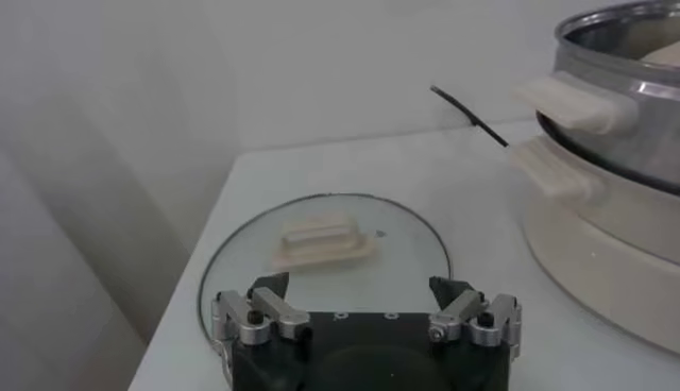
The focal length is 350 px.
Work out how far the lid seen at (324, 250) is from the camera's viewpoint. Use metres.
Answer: Around 0.369 metres.
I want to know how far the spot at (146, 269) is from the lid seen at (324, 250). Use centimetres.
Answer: Just about 63.9 centimetres.
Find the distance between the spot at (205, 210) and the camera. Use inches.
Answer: The spot at (205, 210) sits about 28.7 inches away.
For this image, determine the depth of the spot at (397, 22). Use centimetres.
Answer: It's about 54.8 centimetres away.
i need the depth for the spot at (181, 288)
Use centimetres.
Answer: Close to 40.4 centimetres.
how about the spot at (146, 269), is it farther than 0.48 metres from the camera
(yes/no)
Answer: yes
